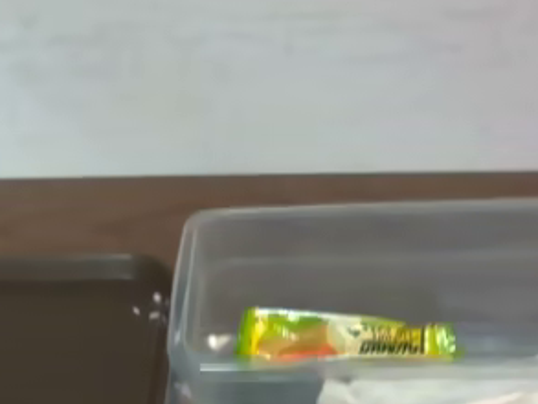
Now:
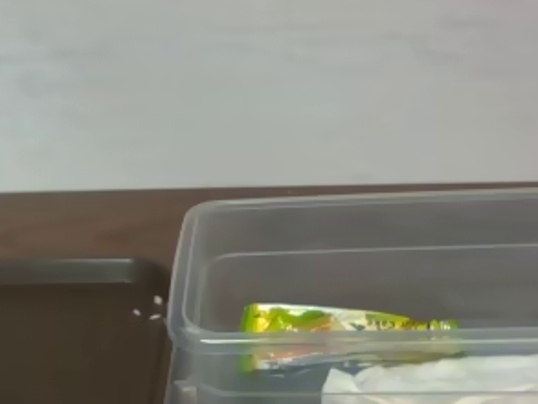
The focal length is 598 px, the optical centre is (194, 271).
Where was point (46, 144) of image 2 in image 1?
[44, 131]
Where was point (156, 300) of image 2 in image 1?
[156, 297]
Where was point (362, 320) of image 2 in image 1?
[358, 326]
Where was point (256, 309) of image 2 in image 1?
[254, 314]
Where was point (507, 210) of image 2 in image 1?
[504, 219]
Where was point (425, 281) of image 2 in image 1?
[420, 286]
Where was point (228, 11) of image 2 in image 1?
out of view
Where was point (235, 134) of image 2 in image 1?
[234, 122]
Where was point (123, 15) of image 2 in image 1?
[121, 1]
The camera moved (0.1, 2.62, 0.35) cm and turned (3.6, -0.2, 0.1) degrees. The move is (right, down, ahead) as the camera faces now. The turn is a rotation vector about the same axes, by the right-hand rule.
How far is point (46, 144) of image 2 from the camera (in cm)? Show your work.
Match in image 1: (44, 131)
Lens distortion: small
With the camera's turn undone = (44, 131) rotated by (-3.6, 0.2, -0.1) degrees = (48, 170)
Parallax in y = 170 − 144 = 26 px
Pixels from centre = 170 − 271 = -101 px
Depth = (focal length × move down − pixels from centre × move ahead) / parallax = (598 × 2.62 − (-101) × 0.35) / 26 = (1566.76 − (-35.35)) / 26 = 1602.11 / 26 = 61.6 cm
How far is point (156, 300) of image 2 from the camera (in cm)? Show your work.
Match in image 1: (156, 297)
Lens distortion: small
With the camera's turn undone = (156, 297) rotated by (-3.6, 0.2, -0.1) degrees = (158, 335)
Parallax in y = 335 − 300 = 35 px
Pixels from centre = 335 − 271 = 64 px
Depth = (focal length × move down − pixels from centre × move ahead) / parallax = (598 × 2.62 − 64 × 0.35) / 35 = (1566.76 − 22.4) / 35 = 1544.36 / 35 = 44.1 cm
